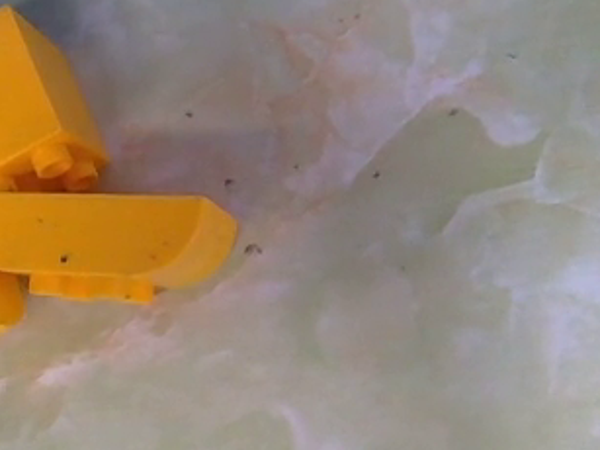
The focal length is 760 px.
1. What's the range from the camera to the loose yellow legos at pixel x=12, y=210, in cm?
Approximately 17.7 centimeters
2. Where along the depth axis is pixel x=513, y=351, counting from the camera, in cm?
Approximately 18.6 centimeters
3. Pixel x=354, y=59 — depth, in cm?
Approximately 20.3 centimeters
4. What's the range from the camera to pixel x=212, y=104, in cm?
Approximately 20.7 centimeters
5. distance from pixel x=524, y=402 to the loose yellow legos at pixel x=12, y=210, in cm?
Approximately 13.0 centimeters
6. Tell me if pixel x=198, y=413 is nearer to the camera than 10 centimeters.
No
